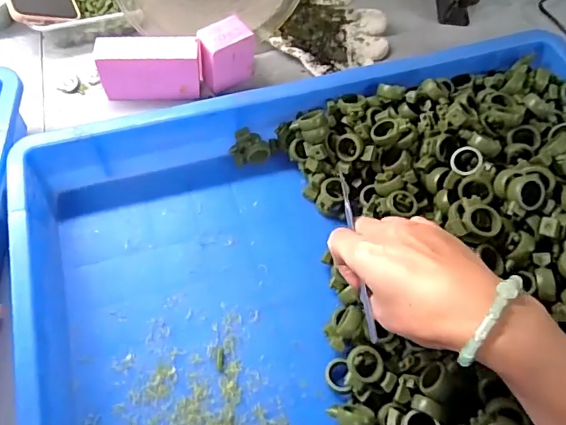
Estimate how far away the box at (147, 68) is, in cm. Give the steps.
Edges: (96, 68), (202, 68)
Physical size ≈ 11.7 cm
Size in pixels = 202 - 96 = 106 px
Focal length ≈ 470 px
Distance = focal length × physical size / size in pixels = 470 × 11.7 / 106 = 51.9 cm
